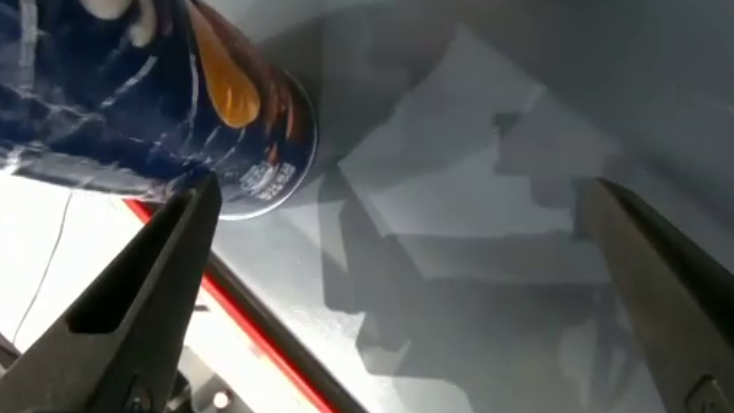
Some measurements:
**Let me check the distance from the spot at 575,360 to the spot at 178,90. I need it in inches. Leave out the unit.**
6.9

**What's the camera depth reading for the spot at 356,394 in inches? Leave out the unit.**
7.7

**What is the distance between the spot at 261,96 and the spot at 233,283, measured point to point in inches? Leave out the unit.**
3.8

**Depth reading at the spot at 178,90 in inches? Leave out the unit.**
4.1

